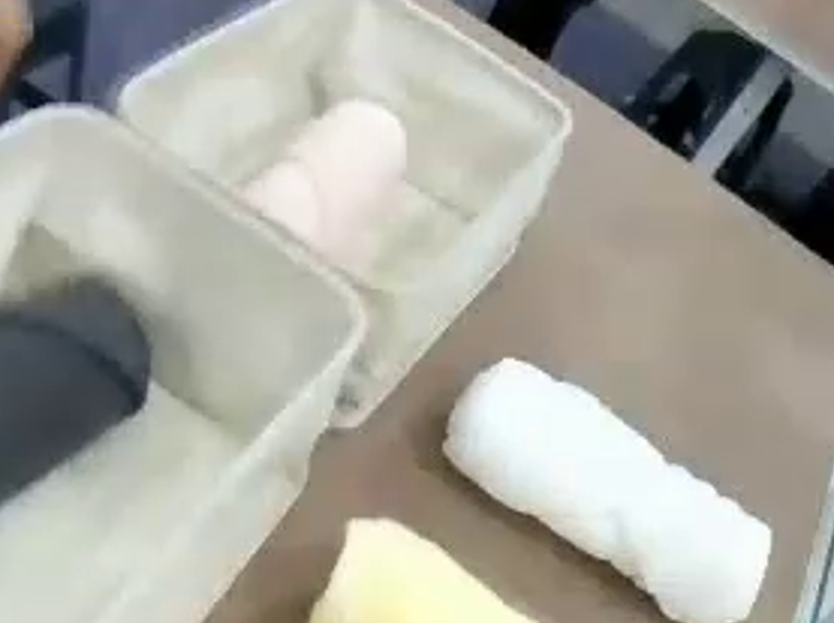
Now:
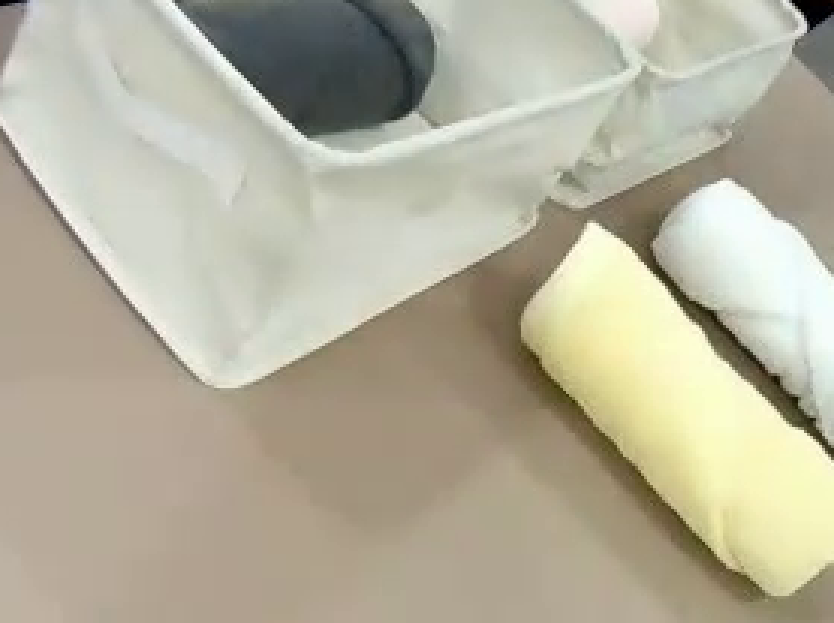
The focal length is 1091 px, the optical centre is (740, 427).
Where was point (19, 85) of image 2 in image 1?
out of view
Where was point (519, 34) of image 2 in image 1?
[235, 287]
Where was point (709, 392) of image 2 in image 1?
out of view
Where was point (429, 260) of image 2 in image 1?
[197, 601]
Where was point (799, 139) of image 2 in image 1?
[599, 209]
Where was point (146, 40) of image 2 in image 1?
out of view
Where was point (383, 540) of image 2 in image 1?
out of view
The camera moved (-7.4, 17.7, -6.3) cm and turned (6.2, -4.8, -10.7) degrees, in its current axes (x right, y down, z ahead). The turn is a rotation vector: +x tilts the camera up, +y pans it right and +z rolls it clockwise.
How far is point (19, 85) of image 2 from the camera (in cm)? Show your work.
Same point in image 1: out of view, so can't triangulate
Depth ≈ 41.9 cm
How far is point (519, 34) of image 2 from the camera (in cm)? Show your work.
Same point in image 1: (235, 287)
Lens distortion: too large to triangulate
Depth ≈ 61.5 cm
